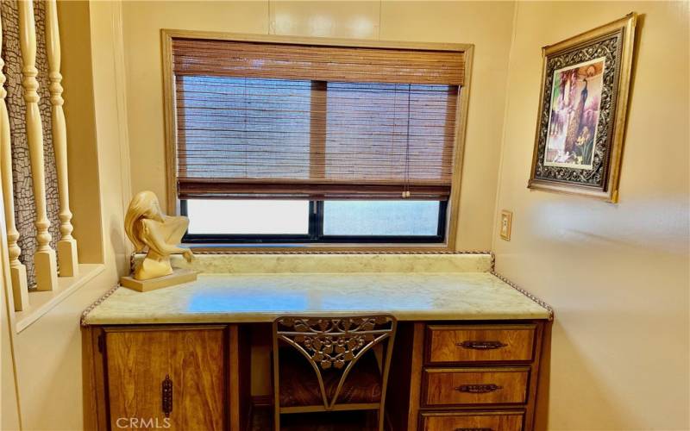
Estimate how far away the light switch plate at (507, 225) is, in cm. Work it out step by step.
Opposite edges: (507, 210), (504, 240)
Real size ≈ 14.6 cm
Apparent size = sqrt((507 - 504)^2 + (240 - 210)^2) = 30 px
Focal length ≈ 410 px
Depth = focal length * real size / apparent size = 410 * 14.6 / 30 = 199.5 cm
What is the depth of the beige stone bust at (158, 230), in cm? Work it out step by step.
Opposite edges: (147, 190), (147, 280)
Real size ≈ 37.8 cm
Apparent size = 280 - 190 = 90 px
Depth = focal length * real size / apparent size = 410 * 37.8 / 90 = 172.2 cm
